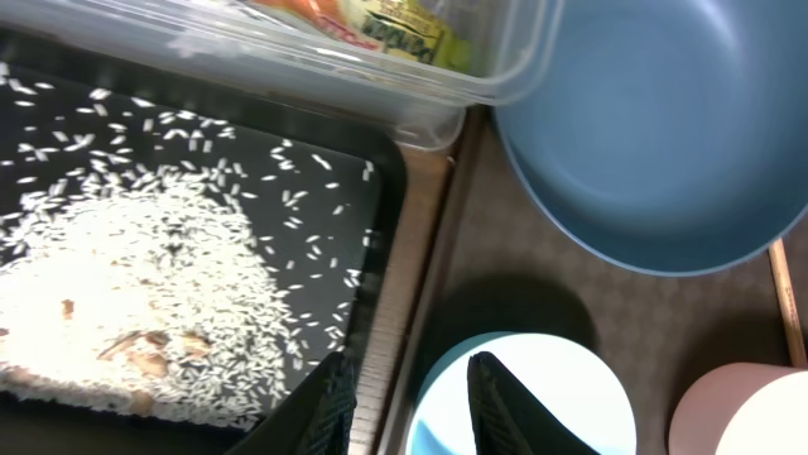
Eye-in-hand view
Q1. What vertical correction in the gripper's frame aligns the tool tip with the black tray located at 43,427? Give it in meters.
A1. down by 0.113 meters

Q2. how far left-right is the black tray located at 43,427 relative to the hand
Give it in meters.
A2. left by 0.188 meters

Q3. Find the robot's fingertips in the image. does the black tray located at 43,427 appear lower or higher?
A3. lower

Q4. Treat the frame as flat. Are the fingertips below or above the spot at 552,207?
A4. below

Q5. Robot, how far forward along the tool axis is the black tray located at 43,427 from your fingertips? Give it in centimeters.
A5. 7.2 centimeters

